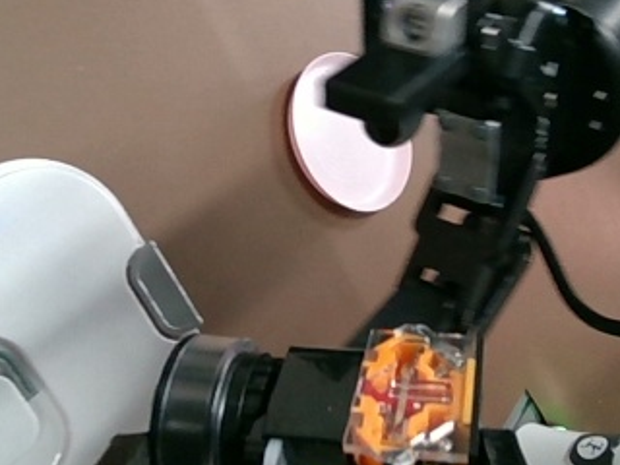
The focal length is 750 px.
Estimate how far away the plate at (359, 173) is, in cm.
87.3
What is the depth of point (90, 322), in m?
0.451
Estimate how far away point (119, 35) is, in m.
0.691
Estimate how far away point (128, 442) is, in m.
0.149
